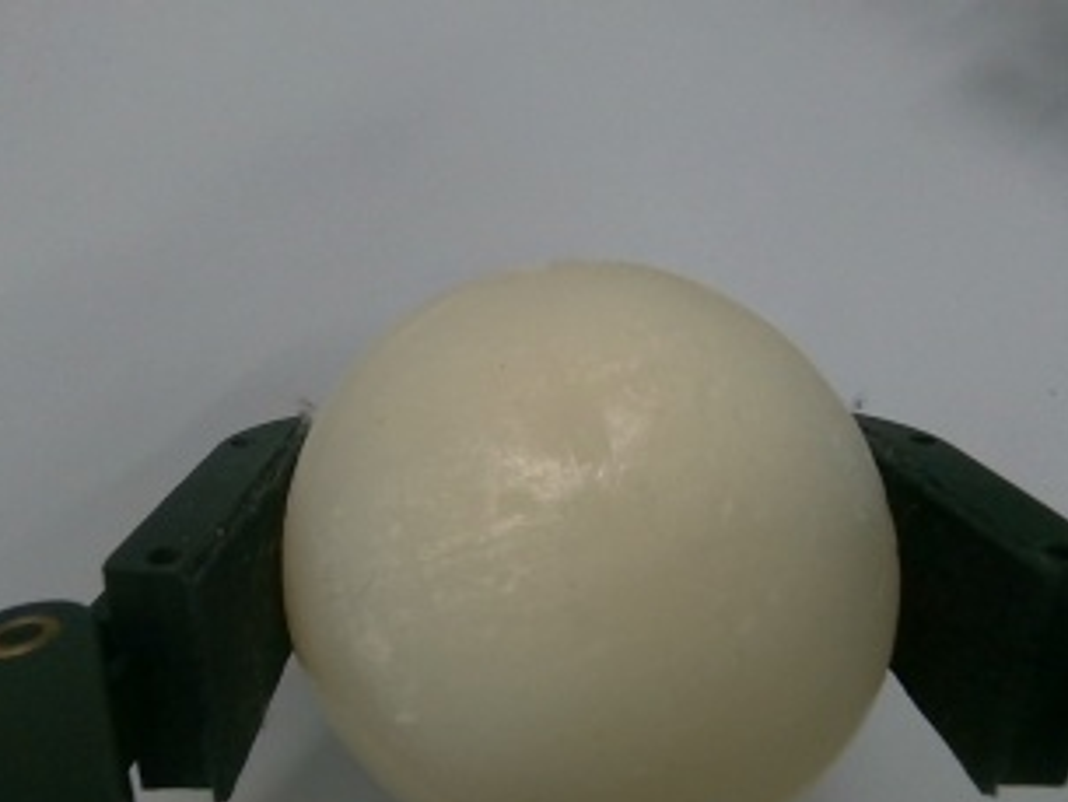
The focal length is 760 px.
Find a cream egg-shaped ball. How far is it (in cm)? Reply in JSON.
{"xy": [590, 551], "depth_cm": 6.8}
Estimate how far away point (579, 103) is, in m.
0.172
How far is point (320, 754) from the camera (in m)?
0.116
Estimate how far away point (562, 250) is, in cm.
15.5
